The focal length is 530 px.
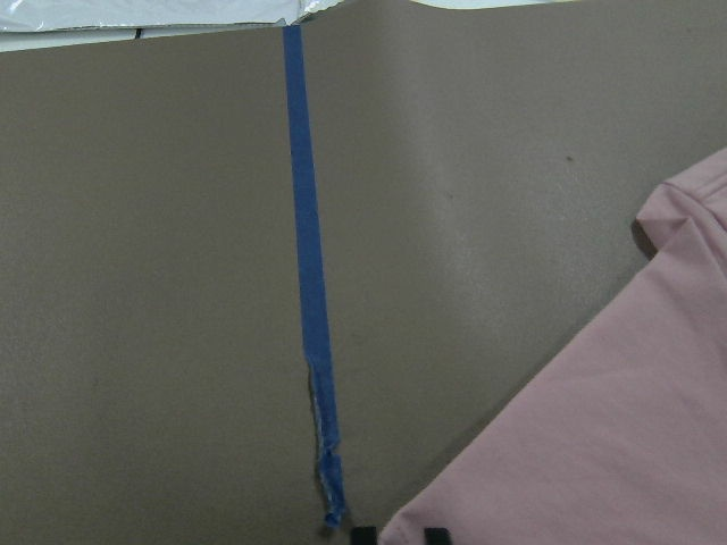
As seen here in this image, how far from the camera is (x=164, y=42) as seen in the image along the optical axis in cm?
28.9

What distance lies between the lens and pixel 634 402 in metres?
0.184

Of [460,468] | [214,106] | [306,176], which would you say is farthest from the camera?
[214,106]

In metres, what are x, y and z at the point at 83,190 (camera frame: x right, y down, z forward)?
(-0.126, -0.039, 0.238)

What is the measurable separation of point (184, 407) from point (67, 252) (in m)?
0.089

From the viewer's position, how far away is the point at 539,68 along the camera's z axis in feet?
0.899

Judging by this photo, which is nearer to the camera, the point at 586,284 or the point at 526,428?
the point at 526,428

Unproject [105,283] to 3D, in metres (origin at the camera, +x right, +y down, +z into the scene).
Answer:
(-0.104, 0.003, 0.213)

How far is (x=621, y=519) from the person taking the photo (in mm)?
165

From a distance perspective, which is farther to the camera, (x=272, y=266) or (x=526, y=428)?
(x=272, y=266)

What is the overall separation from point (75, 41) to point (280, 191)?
0.351 m

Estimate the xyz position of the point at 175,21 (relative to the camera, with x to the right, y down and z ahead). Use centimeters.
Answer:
(-16.7, -22.5, 46.6)

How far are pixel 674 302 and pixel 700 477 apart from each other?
0.065 metres

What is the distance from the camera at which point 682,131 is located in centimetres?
25.0

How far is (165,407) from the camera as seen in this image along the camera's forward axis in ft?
0.613

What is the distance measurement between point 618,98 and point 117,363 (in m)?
0.258

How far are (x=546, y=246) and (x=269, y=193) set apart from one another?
0.121 metres

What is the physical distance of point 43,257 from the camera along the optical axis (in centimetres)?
22.0

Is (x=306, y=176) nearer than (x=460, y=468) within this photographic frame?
No

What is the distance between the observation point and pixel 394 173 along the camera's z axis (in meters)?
0.239

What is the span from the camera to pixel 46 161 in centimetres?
24.7

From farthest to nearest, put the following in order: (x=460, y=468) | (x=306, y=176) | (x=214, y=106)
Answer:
(x=214, y=106)
(x=306, y=176)
(x=460, y=468)

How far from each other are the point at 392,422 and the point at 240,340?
0.212 ft
